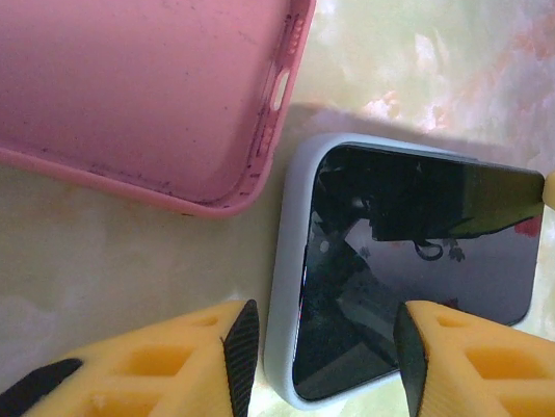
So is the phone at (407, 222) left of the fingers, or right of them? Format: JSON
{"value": "right"}
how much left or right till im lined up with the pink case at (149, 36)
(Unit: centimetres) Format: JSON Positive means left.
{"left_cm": 3.9}
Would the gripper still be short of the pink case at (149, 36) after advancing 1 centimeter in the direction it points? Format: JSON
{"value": true}
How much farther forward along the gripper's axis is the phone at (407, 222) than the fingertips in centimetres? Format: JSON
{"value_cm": 3.7}
